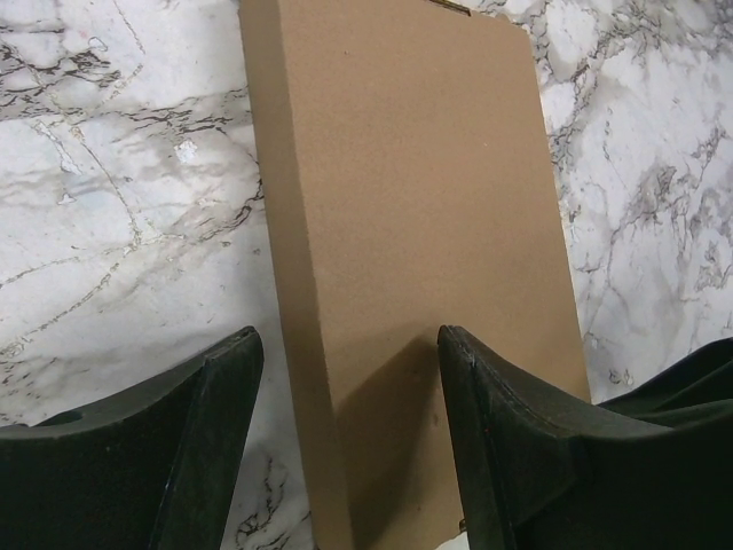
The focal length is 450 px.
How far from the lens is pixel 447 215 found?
0.543 ft

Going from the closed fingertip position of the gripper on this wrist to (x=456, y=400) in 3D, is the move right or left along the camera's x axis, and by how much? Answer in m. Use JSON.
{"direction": "right", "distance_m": 0.030}

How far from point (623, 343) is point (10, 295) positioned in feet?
1.023

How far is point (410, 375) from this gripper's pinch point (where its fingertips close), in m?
0.024

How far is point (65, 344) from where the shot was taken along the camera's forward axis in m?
0.123

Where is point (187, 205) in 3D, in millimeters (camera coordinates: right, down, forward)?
(-60, -25, 146)

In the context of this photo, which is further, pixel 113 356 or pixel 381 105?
pixel 381 105

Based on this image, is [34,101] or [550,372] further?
[550,372]

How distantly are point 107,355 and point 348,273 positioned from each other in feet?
0.243

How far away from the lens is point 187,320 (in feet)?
0.465

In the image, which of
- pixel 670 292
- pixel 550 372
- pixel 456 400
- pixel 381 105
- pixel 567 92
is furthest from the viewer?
pixel 670 292

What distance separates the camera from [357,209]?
143mm

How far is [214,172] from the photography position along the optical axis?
152 millimetres

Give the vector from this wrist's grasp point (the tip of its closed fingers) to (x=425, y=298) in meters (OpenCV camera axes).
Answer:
(0.026, -0.012, 0.006)

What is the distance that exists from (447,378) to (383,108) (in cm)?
9.2

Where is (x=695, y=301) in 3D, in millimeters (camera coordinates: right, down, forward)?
(262, 17, 357)

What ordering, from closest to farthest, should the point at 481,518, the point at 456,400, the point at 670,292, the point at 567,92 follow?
the point at 481,518, the point at 456,400, the point at 567,92, the point at 670,292

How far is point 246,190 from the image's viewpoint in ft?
0.519

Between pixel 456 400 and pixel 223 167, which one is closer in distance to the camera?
pixel 456 400

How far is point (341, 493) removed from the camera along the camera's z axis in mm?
132

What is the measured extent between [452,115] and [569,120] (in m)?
0.150

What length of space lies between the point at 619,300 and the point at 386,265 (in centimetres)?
21.3

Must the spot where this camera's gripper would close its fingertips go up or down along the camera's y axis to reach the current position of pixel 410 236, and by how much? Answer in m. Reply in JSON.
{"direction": "up", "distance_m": 0.034}

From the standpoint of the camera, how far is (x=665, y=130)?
366 mm

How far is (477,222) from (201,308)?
105 millimetres

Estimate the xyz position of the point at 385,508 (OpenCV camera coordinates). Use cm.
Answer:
(0.4, 6.9, 13.6)

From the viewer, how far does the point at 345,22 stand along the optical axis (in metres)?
0.149
